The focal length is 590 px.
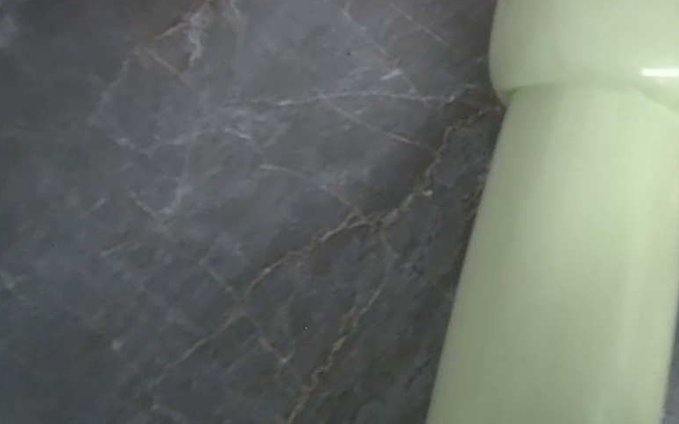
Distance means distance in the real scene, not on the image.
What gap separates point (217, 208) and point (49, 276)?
2.9 centimetres

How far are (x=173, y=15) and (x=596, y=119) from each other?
0.083 meters

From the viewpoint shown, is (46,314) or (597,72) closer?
(597,72)

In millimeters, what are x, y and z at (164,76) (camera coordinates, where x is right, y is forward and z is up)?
(-31, 122, 24)

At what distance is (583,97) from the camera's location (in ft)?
0.271

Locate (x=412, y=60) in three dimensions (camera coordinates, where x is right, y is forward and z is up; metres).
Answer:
(0.016, 0.121, 0.029)

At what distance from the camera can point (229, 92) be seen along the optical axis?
12.1cm

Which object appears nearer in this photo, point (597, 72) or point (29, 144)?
point (597, 72)

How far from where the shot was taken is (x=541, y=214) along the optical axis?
8.5 cm

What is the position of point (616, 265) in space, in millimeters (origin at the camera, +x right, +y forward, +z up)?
(41, 82, -8)

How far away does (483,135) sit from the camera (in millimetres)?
119

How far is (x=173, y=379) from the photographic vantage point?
0.380 ft

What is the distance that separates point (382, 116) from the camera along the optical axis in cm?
12.0

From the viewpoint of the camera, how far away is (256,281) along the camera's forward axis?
0.385ft

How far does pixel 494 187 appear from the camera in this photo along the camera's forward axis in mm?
91

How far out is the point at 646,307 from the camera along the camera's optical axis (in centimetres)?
8.2

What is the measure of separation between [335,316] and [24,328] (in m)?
0.051

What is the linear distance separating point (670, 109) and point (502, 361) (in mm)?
44

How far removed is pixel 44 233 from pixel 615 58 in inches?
3.96

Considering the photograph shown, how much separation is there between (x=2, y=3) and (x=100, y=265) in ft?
0.159

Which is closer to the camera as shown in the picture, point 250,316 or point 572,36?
point 572,36
